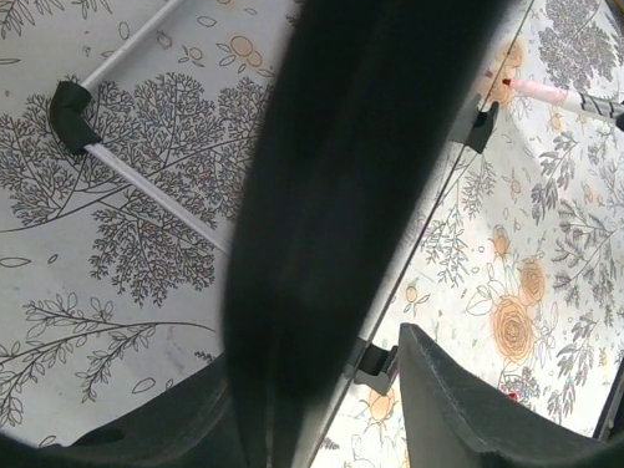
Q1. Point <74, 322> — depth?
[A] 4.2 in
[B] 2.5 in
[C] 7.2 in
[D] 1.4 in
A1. C

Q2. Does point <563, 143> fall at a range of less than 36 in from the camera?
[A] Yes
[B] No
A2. A

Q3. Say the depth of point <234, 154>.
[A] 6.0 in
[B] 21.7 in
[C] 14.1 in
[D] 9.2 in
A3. D

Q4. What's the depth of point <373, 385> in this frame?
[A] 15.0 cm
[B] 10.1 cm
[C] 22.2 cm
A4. C

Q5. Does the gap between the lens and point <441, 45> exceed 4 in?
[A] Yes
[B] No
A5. B

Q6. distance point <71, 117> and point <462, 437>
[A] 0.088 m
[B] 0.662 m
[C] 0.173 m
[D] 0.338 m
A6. C

